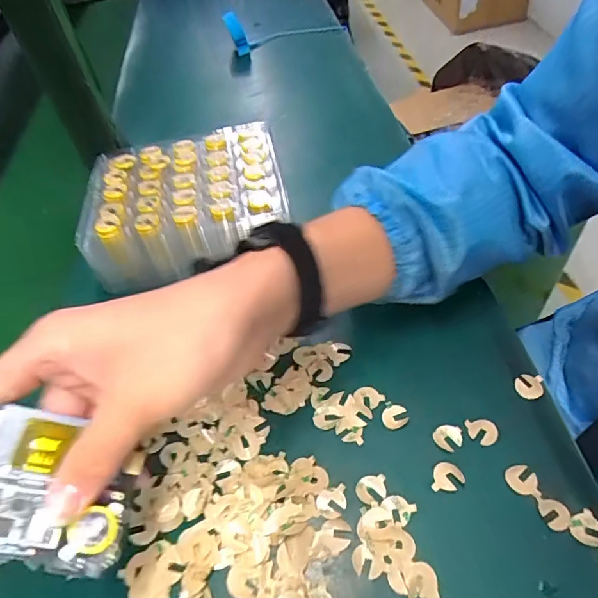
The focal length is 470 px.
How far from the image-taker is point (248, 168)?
0.42m

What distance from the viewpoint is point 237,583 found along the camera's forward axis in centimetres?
26.1

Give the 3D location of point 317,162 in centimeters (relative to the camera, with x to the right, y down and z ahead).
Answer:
(2.4, -17.5, 61.2)

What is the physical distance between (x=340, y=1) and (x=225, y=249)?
7.020 feet

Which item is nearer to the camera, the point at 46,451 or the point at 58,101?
the point at 46,451

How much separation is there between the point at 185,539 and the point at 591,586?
22.1 cm

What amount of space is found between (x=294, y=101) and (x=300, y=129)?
0.165ft

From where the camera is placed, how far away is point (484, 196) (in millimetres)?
329

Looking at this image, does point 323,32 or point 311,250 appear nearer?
point 311,250

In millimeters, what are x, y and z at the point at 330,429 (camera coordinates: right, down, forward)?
(21, 87, 316)

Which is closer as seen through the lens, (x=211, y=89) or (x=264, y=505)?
(x=264, y=505)

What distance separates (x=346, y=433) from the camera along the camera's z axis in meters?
0.31

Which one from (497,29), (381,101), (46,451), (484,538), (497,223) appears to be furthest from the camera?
(497,29)

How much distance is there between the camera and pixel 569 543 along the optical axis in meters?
0.26

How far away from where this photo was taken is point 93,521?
22.2 cm

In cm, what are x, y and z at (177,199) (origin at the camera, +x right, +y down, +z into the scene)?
(-10.4, -8.5, 40.6)

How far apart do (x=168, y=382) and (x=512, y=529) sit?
207 mm

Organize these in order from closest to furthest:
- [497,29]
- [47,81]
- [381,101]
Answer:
1. [47,81]
2. [381,101]
3. [497,29]

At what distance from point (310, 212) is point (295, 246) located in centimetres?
34.0

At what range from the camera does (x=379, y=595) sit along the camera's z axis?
0.25m

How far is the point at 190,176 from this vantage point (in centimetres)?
42.5

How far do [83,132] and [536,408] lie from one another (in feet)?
1.73

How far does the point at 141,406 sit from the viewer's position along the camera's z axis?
0.701ft
